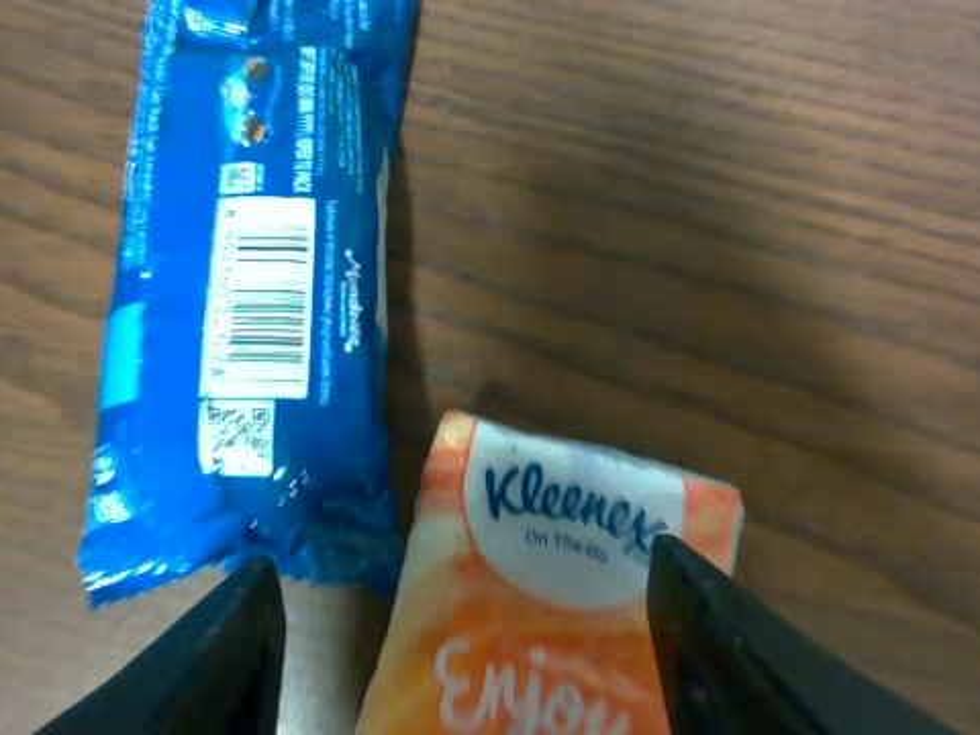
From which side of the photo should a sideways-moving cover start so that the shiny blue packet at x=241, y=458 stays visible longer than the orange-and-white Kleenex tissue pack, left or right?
Right
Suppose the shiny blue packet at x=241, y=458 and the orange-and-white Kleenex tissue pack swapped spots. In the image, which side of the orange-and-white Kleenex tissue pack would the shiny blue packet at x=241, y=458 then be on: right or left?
Right
